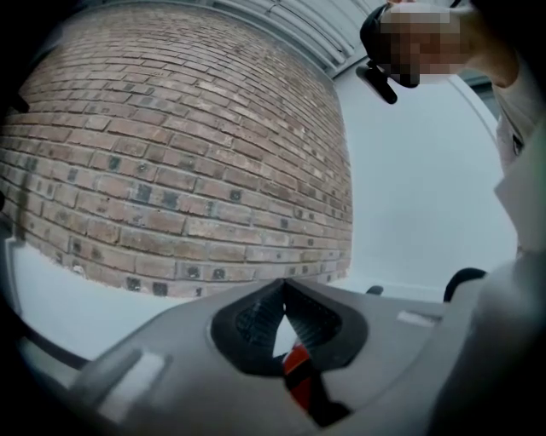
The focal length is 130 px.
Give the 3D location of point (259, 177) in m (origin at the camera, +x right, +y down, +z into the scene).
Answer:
(-0.058, -0.133, 0.422)

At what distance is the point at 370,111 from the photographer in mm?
731

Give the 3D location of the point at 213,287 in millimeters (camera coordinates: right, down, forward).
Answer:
(-177, 198, 312)

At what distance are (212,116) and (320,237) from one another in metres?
0.643

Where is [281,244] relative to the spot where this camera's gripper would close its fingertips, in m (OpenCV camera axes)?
(0.010, 0.047, 0.342)

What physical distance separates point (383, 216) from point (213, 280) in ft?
2.906

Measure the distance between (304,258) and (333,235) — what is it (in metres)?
0.234

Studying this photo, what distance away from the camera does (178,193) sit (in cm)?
28.4

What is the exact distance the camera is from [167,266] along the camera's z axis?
25.3 centimetres

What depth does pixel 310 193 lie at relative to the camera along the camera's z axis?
21.93 inches

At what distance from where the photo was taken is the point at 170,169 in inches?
10.67

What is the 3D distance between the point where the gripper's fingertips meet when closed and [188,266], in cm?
30.4

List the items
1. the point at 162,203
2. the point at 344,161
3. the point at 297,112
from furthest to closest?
the point at 344,161
the point at 297,112
the point at 162,203

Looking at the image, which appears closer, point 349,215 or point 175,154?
point 175,154

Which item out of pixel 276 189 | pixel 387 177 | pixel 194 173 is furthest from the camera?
pixel 387 177

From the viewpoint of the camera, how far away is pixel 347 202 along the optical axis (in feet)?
2.474

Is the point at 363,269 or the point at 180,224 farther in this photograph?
the point at 363,269

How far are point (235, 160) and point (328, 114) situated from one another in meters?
0.865

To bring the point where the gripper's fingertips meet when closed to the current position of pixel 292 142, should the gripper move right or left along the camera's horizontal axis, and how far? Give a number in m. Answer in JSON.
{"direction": "right", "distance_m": 0.060}

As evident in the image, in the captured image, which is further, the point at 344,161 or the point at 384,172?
the point at 344,161

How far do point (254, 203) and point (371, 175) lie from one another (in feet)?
2.631

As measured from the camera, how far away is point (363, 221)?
72.2cm

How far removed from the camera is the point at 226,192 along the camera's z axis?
0.357m

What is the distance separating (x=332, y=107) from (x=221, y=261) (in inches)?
51.69

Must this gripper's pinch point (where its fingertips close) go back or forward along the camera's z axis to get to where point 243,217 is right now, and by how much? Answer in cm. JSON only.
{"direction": "forward", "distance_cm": 27.1}

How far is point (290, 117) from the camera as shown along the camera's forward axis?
1.758 ft

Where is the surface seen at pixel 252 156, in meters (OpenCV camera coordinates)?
(-0.082, -0.209, 0.413)
